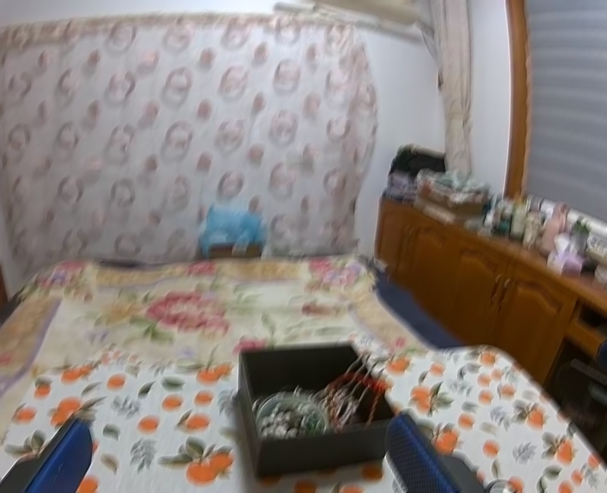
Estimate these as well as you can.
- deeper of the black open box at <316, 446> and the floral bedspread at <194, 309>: The floral bedspread
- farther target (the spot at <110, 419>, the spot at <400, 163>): The spot at <400, 163>
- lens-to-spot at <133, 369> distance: 15 inches
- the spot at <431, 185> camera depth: 76 inches
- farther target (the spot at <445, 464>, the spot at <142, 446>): The spot at <142, 446>
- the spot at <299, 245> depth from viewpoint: 93 inches
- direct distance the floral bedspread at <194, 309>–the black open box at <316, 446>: 38 inches
